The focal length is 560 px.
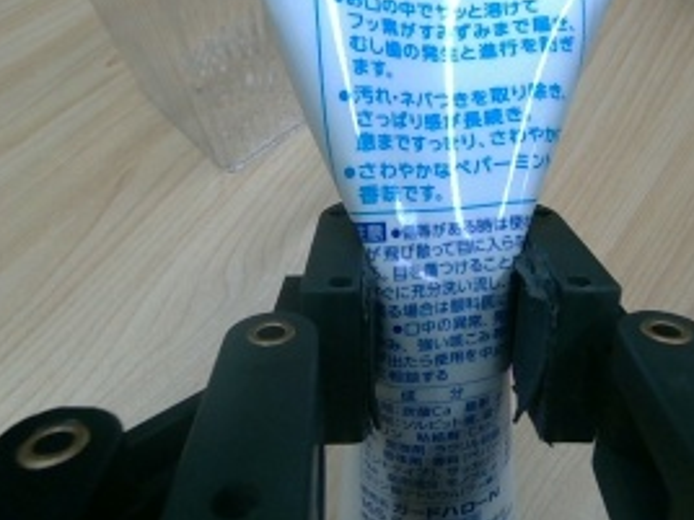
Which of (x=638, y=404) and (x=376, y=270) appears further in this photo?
(x=376, y=270)

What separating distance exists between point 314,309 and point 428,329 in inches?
0.88

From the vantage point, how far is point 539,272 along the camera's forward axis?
0.282ft

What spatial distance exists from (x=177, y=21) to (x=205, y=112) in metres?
0.042

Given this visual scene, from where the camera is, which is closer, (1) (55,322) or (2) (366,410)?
(2) (366,410)

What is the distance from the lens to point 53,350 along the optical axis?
0.726 feet

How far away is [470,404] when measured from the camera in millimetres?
96

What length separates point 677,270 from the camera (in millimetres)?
221

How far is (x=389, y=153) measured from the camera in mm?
87

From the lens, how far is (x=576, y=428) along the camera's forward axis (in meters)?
0.084

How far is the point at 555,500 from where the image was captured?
7.25 inches

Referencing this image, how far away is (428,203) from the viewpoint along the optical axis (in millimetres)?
88

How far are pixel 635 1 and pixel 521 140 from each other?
0.950 feet

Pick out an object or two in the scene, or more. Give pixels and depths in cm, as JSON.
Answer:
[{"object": "toothpaste tube", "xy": [446, 99], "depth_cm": 8.4}]

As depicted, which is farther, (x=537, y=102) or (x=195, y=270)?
(x=195, y=270)

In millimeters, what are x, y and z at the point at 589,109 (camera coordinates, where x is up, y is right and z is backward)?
(74, 119, -267)

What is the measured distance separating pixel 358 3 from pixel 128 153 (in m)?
0.213

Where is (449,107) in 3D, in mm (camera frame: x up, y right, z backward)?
(23, 16, -85)
